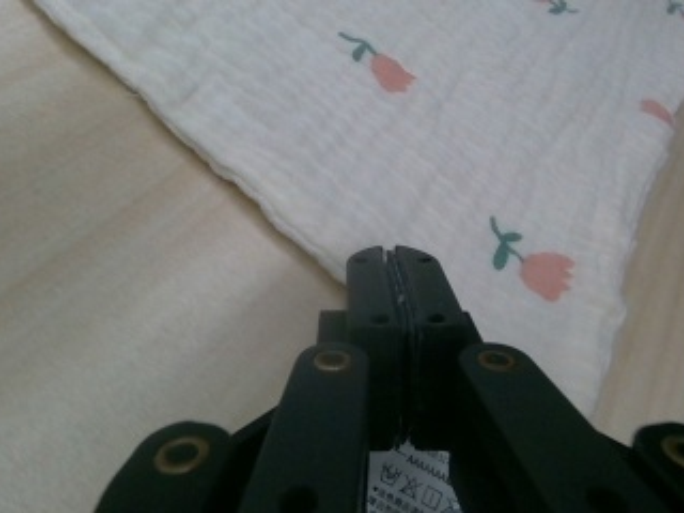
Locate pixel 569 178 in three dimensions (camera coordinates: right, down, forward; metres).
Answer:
(0.078, -0.027, 0.158)

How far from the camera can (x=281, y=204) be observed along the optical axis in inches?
4.97

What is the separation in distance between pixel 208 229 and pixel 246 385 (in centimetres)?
4.0

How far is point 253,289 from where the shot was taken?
0.11 m

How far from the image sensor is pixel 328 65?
0.507 ft

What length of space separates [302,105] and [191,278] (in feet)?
0.22

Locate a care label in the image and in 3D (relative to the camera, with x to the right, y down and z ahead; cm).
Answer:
[409,482], at (1.3, 4.4, 9.0)

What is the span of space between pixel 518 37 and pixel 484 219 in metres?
0.10

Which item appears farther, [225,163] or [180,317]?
[225,163]

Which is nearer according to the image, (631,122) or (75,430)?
(75,430)

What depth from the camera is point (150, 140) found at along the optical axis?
0.12 meters

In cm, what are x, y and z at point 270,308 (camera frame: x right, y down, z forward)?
(-1.7, 1.3, 11.1)

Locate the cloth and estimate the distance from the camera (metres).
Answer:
(490, 129), 0.160 metres

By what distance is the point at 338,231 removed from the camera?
4.99 inches

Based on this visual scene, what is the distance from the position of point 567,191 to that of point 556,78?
57mm

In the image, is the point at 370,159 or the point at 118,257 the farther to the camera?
the point at 370,159

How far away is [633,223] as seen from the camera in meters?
0.15

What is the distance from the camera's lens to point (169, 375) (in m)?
0.10

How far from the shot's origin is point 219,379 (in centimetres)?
10.1
